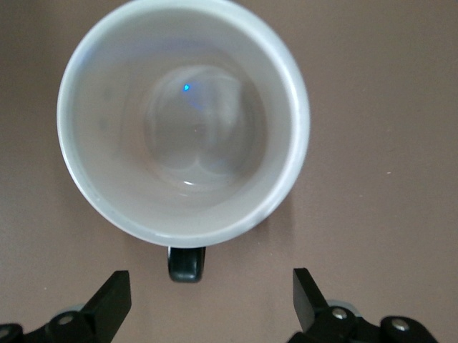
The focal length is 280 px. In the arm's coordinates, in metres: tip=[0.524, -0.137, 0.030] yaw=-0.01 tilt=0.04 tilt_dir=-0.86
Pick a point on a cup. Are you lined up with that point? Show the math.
Cup: at (183, 124)
Going straight down, the gripper lands at: (213, 247)
Error right in the image ≈ -0.018 m
Error up in the image ≈ 0.088 m
Image right, in the arm's axes = (cos(yaw), sin(yaw)) = (cos(-0.01), sin(-0.01)) = (1.000, -0.010)
Image up, in the arm's axes = (-sin(yaw), cos(yaw)) = (0.010, 1.000)
Move = error right × image right + error up × image up = -0.018 × (1.000, -0.010) + 0.088 × (0.010, 1.000) = (-0.017, 0.088) m
Goal = tip + move = (0.524, -0.137) + (-0.017, 0.088) = (0.507, -0.049) m
Length of the move = √((-0.017)² + 0.088²) = 0.090 m
Lined up (within 0.02 m)? 0.090 ≥ 0.02, so no
